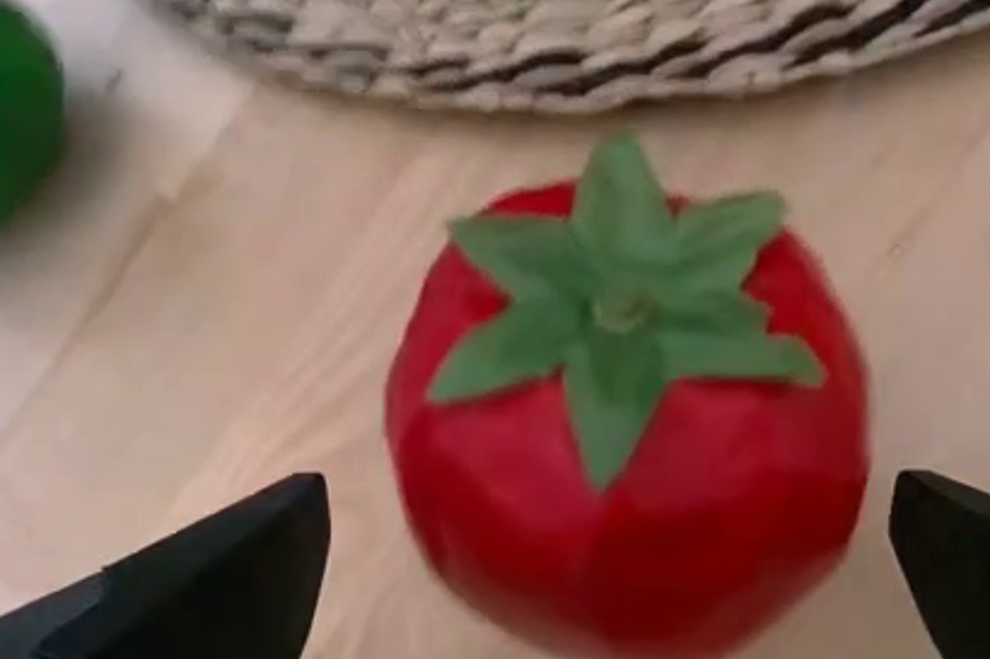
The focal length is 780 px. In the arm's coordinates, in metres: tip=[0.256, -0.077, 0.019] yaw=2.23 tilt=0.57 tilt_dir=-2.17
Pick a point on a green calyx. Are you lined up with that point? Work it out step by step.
Green calyx: pixel (624, 428)
Going straight down, the gripper lands at: (602, 513)
Gap right in the image ≈ 0.005 m
Gap up in the image ≈ 0.009 m
Image right, in the arm's axes = (cos(yaw), sin(yaw)) = (cos(2.23), sin(2.23)) = (-0.612, 0.790)
Image up, in the arm's axes = (-sin(yaw), cos(yaw)) = (-0.790, -0.612)
Move = gap right * image right + gap up * image up = 0.005 * (-0.612, 0.790) + 0.009 * (-0.790, -0.612) = (-0.010, -0.002) m
Target = tip + move = (0.256, -0.077) + (-0.010, -0.002) = (0.246, -0.079) m
Distance to move = sqrt((-0.010)^2 + (-0.002)^2) = 0.010 m
Lined up (within 0.02 m)? 0.010 < 0.02, so yes
